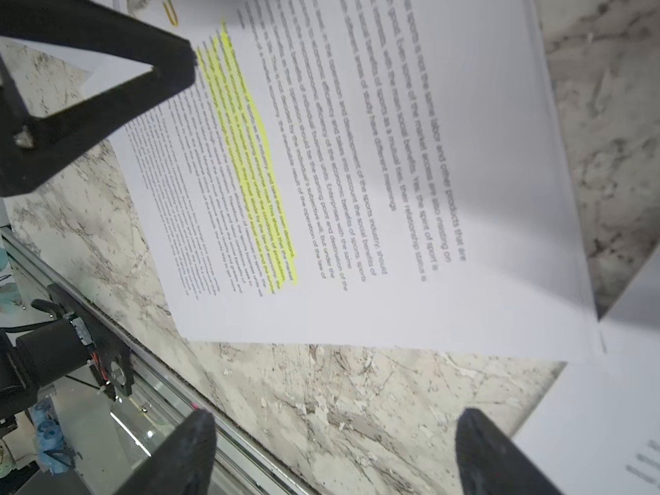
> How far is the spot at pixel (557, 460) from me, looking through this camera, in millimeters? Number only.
144
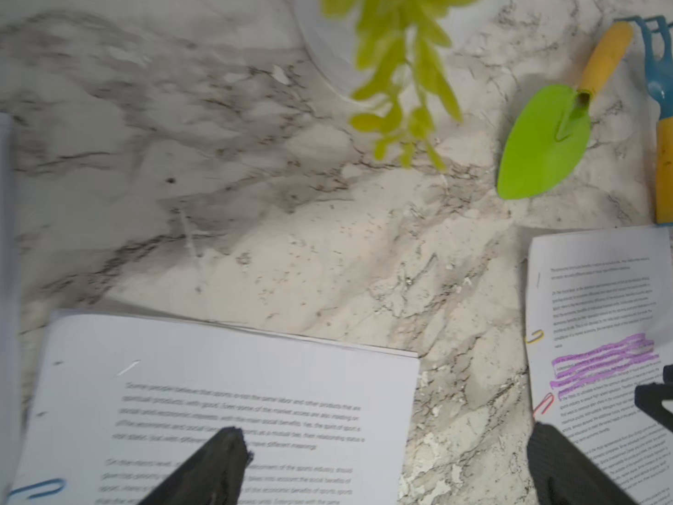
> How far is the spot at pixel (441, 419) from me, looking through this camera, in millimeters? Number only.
224
